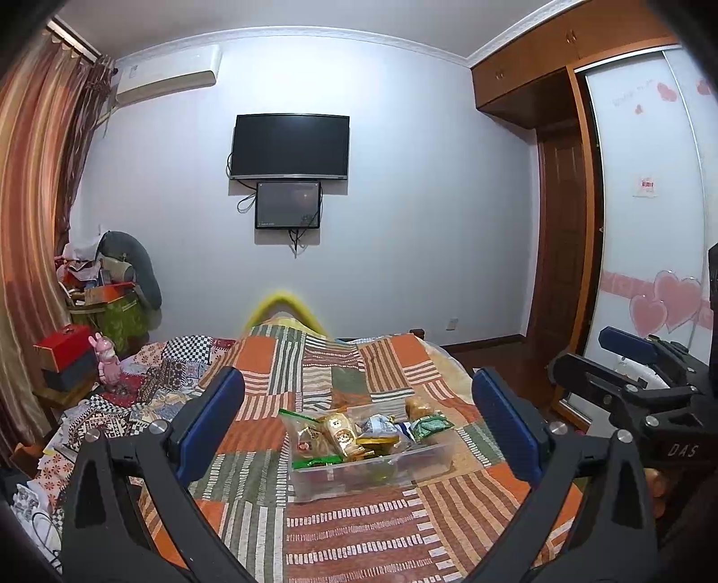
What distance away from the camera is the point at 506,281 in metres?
2.153

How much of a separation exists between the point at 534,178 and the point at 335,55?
1976 millimetres

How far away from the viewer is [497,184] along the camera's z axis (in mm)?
1946

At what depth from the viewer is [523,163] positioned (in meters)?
1.975

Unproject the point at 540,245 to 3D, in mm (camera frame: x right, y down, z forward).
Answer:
(1598, -394, 2038)

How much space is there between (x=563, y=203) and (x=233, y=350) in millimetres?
2457

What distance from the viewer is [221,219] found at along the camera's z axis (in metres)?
1.537

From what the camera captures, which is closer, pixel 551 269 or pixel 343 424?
pixel 343 424

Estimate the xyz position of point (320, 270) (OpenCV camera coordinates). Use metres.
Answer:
(-0.256, -0.128, 1.757)

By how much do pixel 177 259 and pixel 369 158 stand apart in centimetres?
142.9

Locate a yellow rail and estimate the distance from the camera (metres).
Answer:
(284, 298), 1.717 metres

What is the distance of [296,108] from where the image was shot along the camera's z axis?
149.1cm

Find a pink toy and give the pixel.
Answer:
(107, 363)

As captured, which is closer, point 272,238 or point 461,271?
point 272,238

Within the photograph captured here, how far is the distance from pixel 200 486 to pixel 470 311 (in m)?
2.149

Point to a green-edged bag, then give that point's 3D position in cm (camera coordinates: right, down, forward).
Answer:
(299, 437), at (-8.5, 20.7, 34.0)

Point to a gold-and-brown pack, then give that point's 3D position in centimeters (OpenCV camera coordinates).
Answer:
(343, 437), at (-2.5, 21.9, 36.6)

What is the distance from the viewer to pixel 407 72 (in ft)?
5.207

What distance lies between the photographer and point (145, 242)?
141.0 centimetres

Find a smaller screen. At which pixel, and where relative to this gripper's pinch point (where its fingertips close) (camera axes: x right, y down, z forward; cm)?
[288,204], offset (-42.7, -54.3, 142.0)

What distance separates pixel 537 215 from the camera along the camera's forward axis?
205.0 centimetres

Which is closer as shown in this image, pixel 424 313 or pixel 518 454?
pixel 518 454

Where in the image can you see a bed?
(359, 528)
